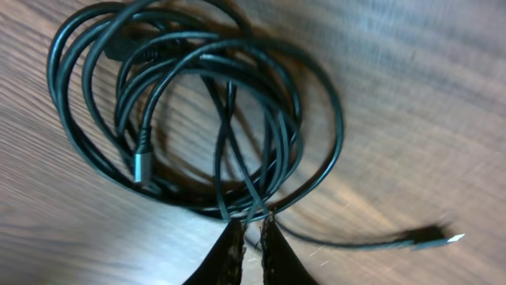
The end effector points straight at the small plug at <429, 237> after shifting 5 inches to the right and 3 inches down.
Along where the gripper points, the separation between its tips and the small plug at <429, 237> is 2 inches.
